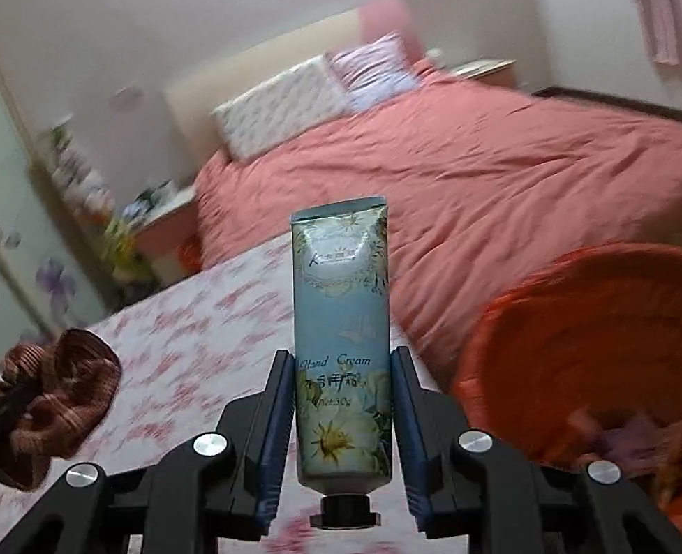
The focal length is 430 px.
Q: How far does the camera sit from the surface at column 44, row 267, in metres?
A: 1.740 metres
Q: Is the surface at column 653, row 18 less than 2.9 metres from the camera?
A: yes
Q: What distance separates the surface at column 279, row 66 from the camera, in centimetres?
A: 212.4 centimetres
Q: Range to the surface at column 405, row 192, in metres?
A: 1.174 metres
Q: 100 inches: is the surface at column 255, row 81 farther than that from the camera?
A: no
